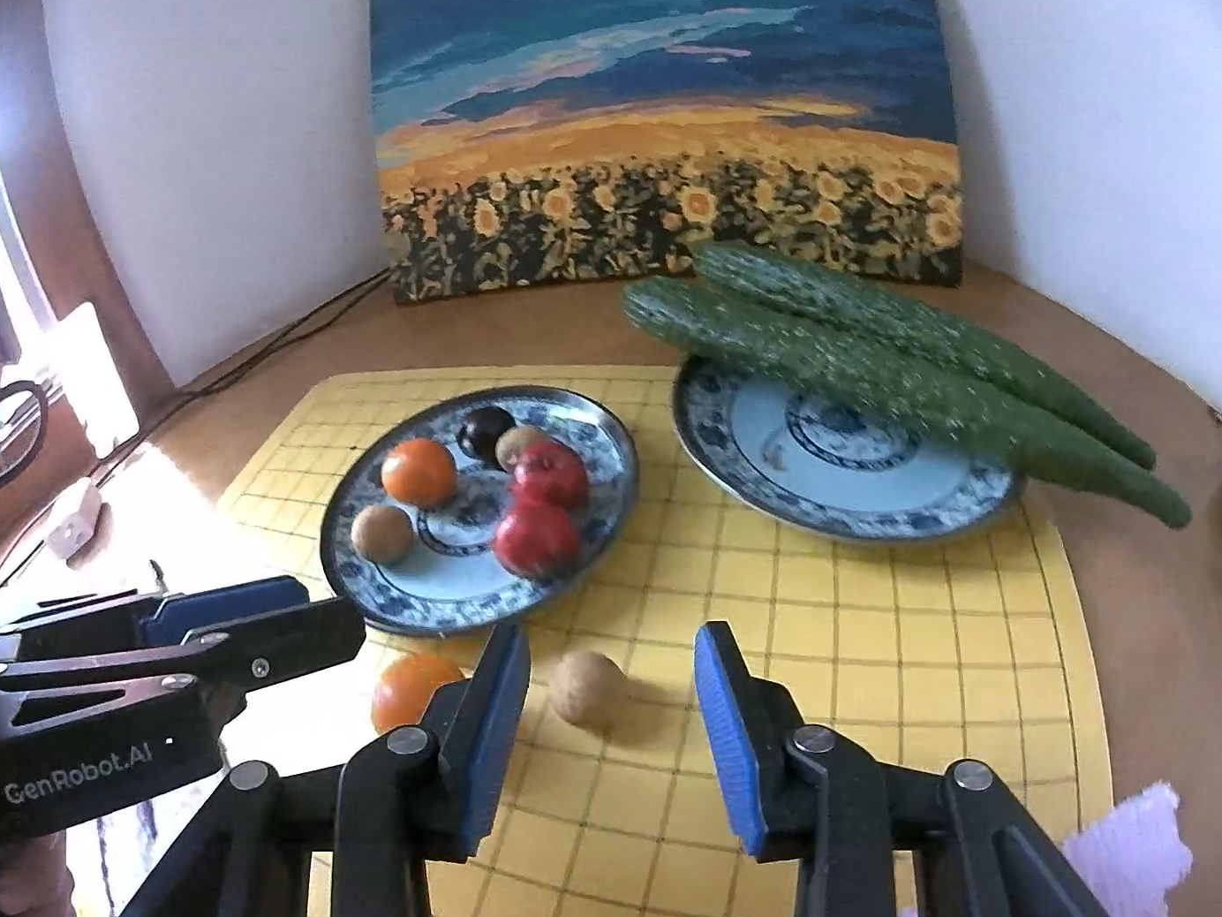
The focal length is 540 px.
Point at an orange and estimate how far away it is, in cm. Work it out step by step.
Pixel: (419, 472)
Edges: (418, 438), (418, 507)
Span in pixels = 507 − 438 = 69 px
Physical span ≈ 3.1 cm
Depth = focal length × physical span ÷ span in pixels = 540 × 3.1 ÷ 69 = 24.3 cm
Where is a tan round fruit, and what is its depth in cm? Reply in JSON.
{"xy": [380, 535], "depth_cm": 21.0}
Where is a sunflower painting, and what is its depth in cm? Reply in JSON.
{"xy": [601, 88], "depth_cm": 33.7}
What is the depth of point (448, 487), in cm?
23.3
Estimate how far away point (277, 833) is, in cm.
5.6
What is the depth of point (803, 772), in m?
0.07
